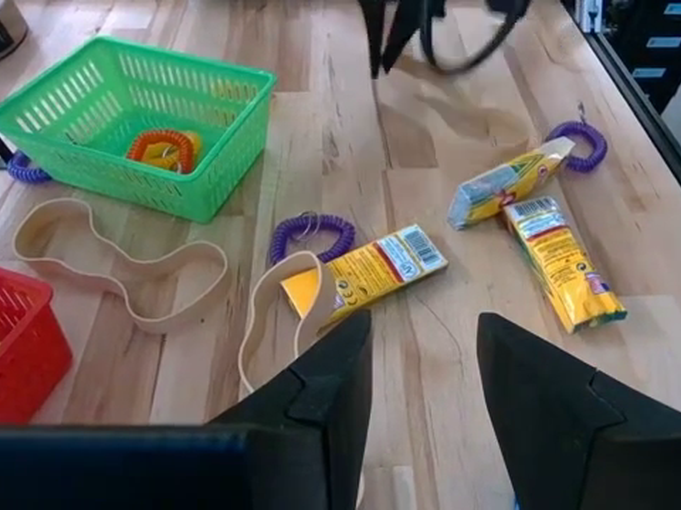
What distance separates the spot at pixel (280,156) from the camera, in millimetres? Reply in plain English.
The z-distance from the camera to the spot at pixel (280,156) is 360 mm.

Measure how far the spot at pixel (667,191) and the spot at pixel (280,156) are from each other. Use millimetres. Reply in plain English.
The straight-line distance between the spot at pixel (667,191) and the spot at pixel (280,156) is 295 mm.

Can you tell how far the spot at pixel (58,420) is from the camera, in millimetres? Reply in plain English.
Looking through the camera, the spot at pixel (58,420) is about 246 mm away.

